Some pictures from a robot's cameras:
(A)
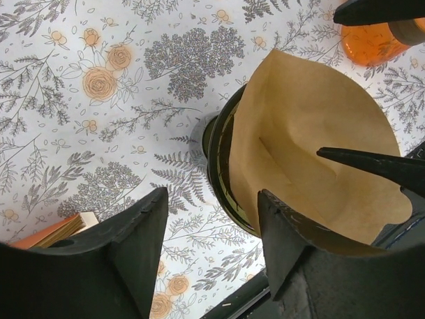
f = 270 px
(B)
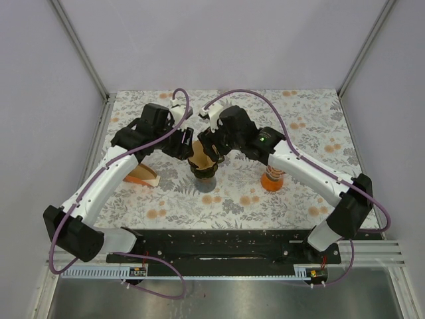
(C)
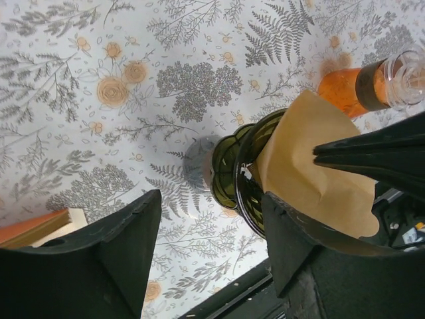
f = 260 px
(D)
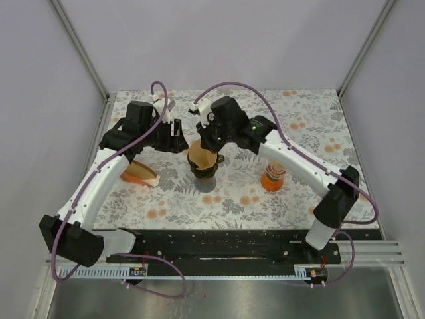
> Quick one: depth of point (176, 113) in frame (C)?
~0.373 m.
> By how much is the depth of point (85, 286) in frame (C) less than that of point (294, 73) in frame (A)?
0.075 m.
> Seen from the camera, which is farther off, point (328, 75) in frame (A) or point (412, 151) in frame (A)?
Point (412, 151) in frame (A).
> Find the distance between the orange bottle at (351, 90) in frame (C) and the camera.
~0.390 m.
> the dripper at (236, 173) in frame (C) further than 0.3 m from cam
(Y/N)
N.
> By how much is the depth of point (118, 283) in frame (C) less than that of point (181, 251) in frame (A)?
0.287 m.
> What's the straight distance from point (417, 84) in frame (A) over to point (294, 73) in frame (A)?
~0.392 m.
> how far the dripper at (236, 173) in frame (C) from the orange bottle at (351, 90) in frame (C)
~0.309 m.
